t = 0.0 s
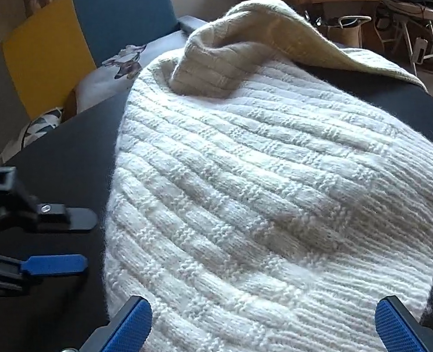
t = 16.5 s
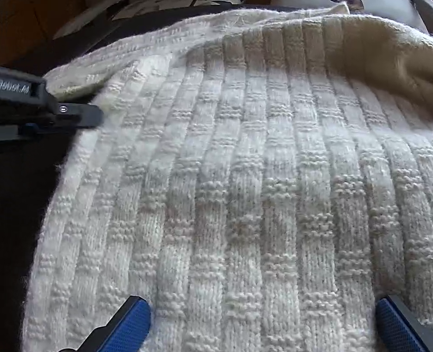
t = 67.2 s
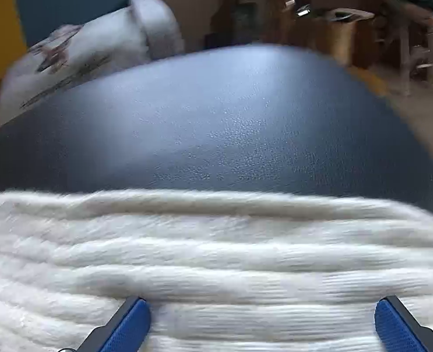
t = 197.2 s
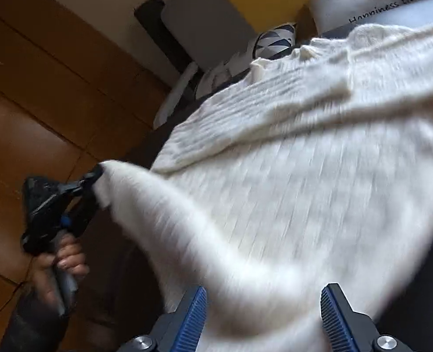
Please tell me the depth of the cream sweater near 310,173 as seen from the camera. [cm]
22.5 centimeters.
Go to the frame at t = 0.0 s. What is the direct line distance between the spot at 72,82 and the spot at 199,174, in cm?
106.4 centimeters.
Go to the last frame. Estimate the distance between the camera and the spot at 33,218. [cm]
30.1 centimeters.
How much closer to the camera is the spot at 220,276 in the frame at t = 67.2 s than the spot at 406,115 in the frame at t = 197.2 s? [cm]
7.2 centimeters.
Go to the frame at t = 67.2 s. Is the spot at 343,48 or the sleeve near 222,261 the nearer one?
The sleeve near 222,261.
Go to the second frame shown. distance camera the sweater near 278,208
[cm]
12.3 centimeters.
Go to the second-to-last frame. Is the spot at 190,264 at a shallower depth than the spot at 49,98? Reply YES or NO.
YES.
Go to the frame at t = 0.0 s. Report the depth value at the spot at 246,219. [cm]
15.8 centimeters.
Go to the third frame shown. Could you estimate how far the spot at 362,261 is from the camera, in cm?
10.4 centimeters.
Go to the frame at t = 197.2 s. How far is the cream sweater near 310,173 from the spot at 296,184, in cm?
1.6 centimeters.
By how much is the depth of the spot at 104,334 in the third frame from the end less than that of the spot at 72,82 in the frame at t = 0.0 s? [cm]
89.2 centimeters.
